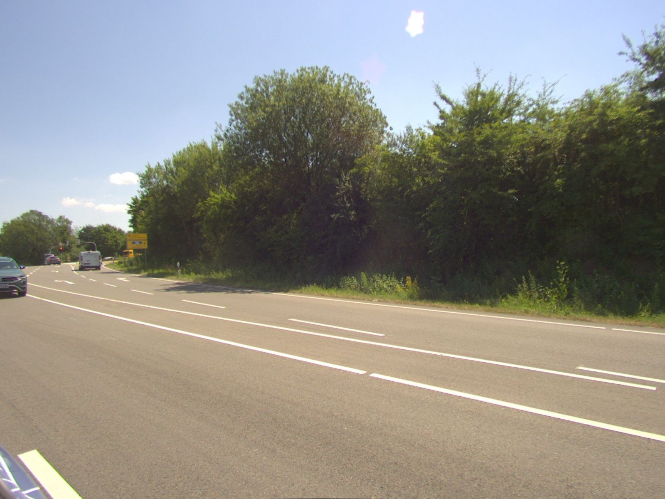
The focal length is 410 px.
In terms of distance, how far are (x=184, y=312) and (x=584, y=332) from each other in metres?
9.57

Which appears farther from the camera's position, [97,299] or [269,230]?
[269,230]

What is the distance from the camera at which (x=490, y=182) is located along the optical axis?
49.0 feet

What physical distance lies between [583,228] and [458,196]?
165 inches

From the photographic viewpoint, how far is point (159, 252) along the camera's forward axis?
56.2m

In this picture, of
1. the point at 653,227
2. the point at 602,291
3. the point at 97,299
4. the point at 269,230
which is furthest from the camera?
the point at 269,230

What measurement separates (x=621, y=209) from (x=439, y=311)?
769 centimetres

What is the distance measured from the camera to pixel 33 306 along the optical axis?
539 inches

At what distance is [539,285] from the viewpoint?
46.4ft

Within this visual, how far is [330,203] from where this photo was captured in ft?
66.4

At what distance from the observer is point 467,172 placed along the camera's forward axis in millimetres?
15285

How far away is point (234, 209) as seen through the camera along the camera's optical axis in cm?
3112

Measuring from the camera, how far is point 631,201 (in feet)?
48.5

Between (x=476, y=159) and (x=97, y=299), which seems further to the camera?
(x=97, y=299)

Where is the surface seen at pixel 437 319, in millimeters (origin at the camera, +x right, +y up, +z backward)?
(2399, -1556, -9552)

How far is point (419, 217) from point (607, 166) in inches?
279

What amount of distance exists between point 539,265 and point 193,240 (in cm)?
3608

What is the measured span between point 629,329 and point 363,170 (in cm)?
1275

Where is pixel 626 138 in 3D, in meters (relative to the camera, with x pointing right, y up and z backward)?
(8.43, 3.09, -12.02)

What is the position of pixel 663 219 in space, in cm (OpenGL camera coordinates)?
(1039, 93, -1319)

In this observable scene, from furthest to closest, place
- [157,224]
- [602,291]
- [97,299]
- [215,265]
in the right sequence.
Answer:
[157,224] > [215,265] > [97,299] > [602,291]

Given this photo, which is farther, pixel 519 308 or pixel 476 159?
pixel 476 159

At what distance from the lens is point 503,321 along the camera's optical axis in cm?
942
